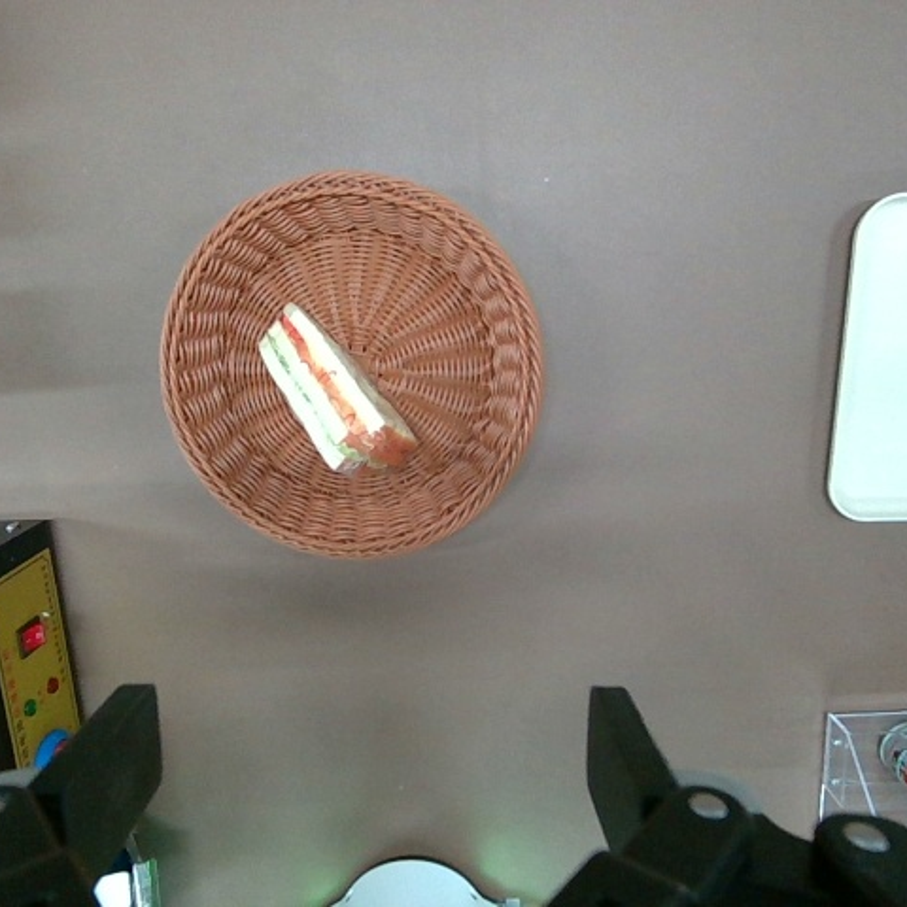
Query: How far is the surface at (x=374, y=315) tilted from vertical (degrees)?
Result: Around 88 deg.
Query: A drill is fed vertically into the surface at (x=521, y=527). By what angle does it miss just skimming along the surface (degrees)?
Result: Around 90 deg.
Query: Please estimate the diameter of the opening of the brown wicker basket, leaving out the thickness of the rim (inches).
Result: Around 10.9 inches.
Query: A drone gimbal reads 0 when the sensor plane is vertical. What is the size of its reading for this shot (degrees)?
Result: Around 78 deg.
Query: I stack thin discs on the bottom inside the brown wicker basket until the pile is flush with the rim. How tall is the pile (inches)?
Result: Around 1.7 inches.
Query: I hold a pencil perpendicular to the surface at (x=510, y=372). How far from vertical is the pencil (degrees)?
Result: Around 58 deg.
